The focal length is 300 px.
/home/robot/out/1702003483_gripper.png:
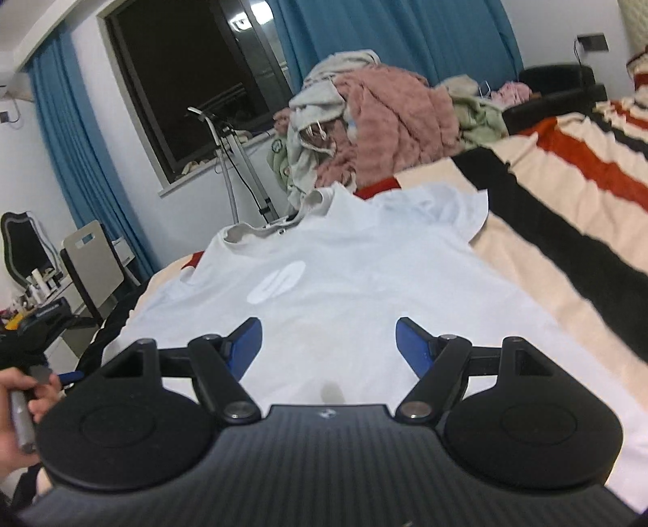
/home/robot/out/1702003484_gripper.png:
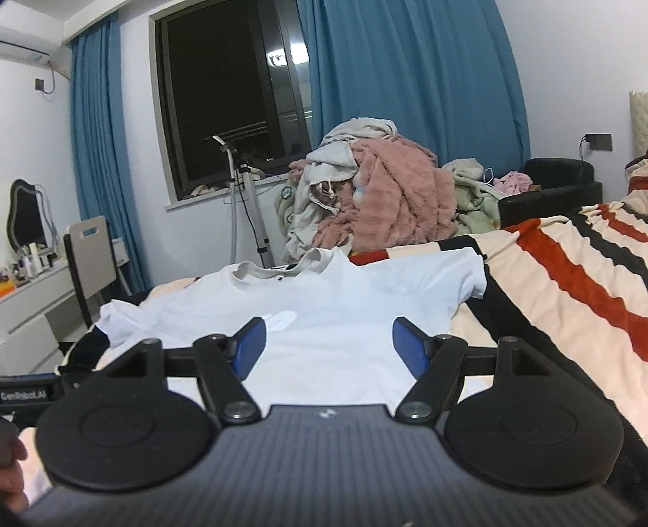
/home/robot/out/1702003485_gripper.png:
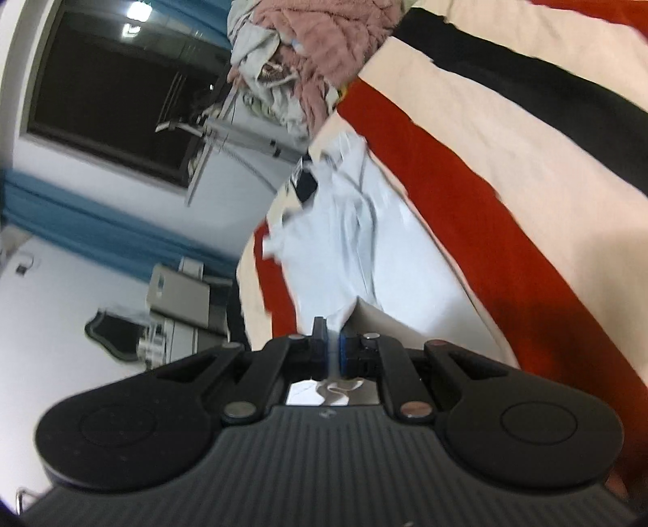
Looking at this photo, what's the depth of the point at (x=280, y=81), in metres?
1.060 metres.
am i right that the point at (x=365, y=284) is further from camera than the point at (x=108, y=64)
Nope.
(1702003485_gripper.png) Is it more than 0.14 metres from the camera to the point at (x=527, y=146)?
Yep.
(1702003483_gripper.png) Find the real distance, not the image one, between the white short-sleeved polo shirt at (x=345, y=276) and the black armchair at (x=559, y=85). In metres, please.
1.625 metres.
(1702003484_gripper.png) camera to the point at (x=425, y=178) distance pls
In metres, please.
1.200 metres.
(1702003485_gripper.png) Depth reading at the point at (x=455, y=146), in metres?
0.350 metres.
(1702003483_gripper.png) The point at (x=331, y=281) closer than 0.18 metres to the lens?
Nope.
